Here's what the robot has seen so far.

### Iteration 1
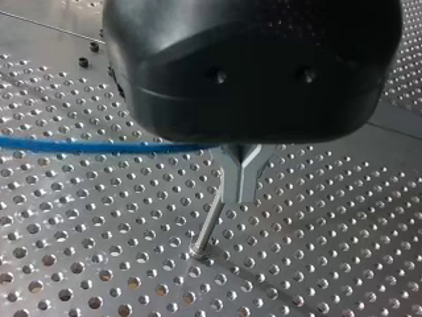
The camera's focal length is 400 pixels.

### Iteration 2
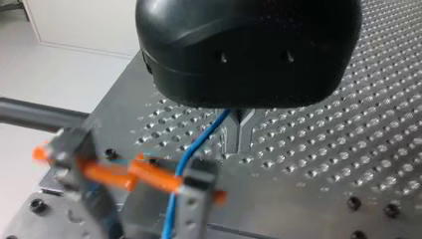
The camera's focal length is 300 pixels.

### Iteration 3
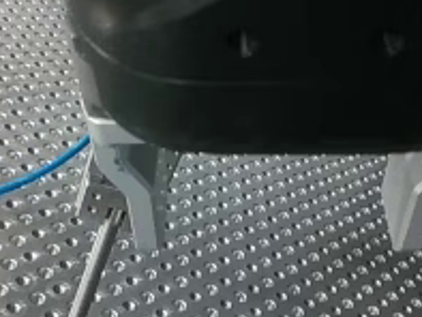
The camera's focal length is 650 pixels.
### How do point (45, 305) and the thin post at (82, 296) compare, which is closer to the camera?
The thin post at (82, 296).

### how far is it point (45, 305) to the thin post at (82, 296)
It's about 2.7 inches.

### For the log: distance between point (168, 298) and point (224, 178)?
About 5.9 inches, straight-line.

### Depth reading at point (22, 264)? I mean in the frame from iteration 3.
It's roughly 14.6 inches from the lens.

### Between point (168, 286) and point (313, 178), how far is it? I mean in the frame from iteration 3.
About 8.3 inches.

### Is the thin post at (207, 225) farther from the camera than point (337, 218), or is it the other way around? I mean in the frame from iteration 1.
Point (337, 218) is deeper.

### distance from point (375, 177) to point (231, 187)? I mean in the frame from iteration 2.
roughly 5.3 inches

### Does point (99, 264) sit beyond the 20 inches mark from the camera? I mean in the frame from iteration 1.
no

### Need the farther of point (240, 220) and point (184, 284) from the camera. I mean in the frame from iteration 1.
That would be point (240, 220).

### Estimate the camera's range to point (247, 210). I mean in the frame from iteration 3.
About 19.4 inches.

